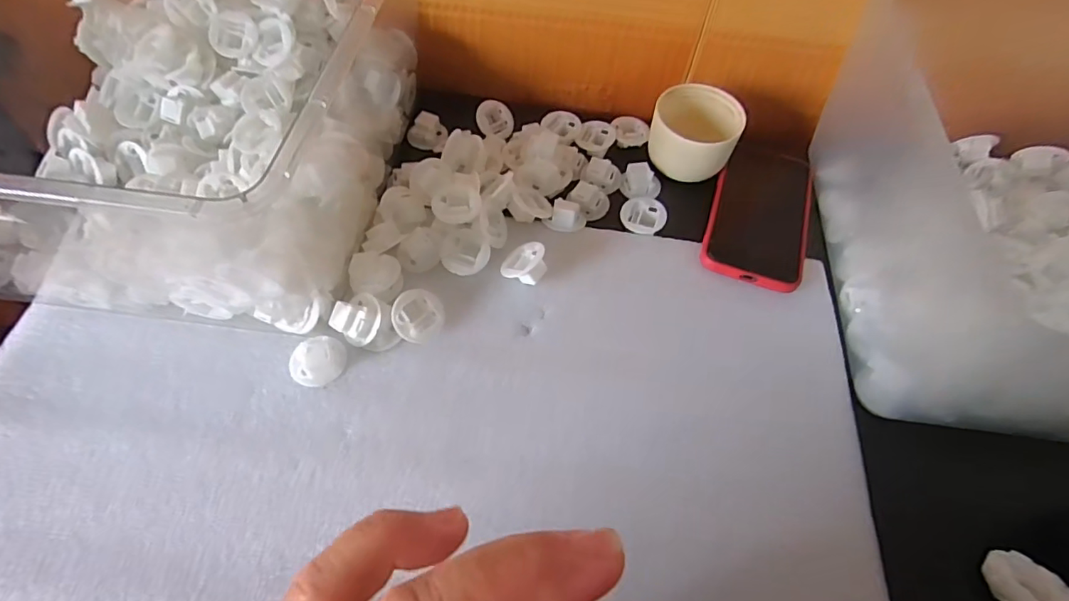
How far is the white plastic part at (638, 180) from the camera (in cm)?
43.0
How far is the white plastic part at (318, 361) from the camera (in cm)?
32.8
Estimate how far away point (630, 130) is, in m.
0.45
